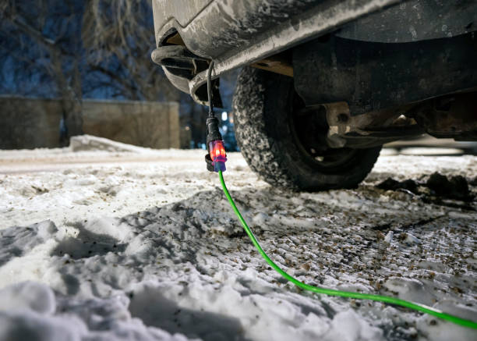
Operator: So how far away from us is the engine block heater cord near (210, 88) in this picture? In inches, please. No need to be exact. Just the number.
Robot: 32
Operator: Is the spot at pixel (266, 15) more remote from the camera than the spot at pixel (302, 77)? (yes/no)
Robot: no
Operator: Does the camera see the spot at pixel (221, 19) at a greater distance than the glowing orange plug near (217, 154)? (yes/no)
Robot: no
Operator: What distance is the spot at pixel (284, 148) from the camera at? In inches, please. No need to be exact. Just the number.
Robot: 45
